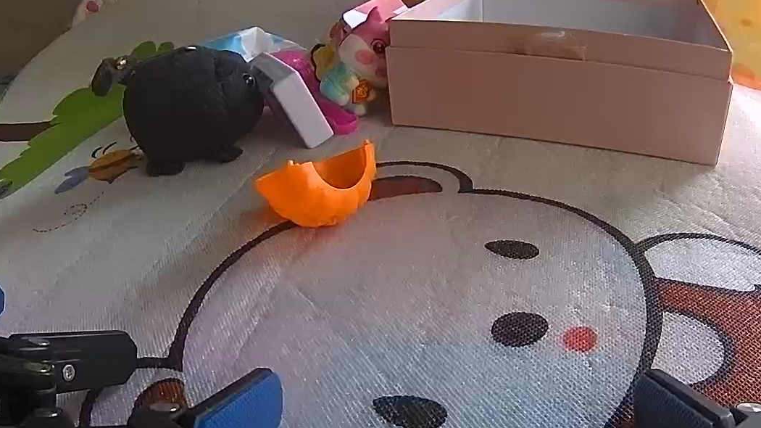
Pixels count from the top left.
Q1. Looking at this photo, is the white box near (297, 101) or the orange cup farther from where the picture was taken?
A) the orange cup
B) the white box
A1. B

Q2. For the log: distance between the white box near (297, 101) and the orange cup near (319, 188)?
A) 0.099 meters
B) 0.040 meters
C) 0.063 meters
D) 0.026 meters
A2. A

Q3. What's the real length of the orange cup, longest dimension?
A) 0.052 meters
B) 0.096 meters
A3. A

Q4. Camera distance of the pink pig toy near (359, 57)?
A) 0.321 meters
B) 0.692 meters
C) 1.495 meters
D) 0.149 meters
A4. A

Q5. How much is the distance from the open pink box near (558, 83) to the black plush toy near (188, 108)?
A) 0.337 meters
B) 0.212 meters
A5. B

